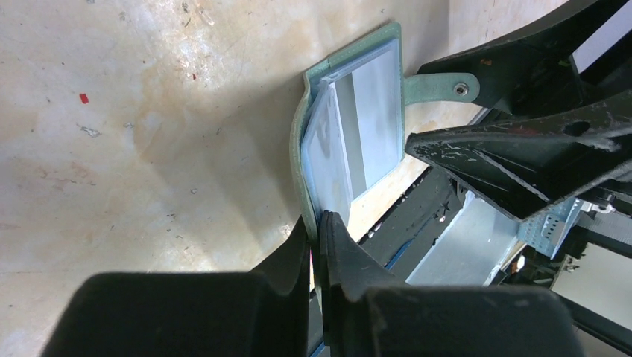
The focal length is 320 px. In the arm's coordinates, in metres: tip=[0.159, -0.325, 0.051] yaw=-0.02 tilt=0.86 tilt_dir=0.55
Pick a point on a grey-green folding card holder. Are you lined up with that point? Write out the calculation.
Grey-green folding card holder: pixel (347, 133)
Going straight down, the gripper lands at: (270, 191)
Gap right in the picture ≈ 0.051 m
Gap up in the picture ≈ 0.023 m
Picture right, in the arm's axes = (cos(yaw), sin(yaw)) = (cos(-0.02), sin(-0.02)) = (1.000, -0.020)
Picture up, in the arm's axes = (-sin(yaw), cos(yaw)) = (0.020, 1.000)
Move = gap right · picture right + gap up · picture up = 0.051 · (1.000, -0.020) + 0.023 · (0.020, 1.000) = (0.051, 0.022) m
Target = tip + move = (0.159, -0.325) + (0.051, 0.022) = (0.210, -0.303) m
Distance to move = √(0.051² + 0.022²) = 0.056 m
Lined up (within 0.02 m)? 0.056 ≥ 0.02, so no
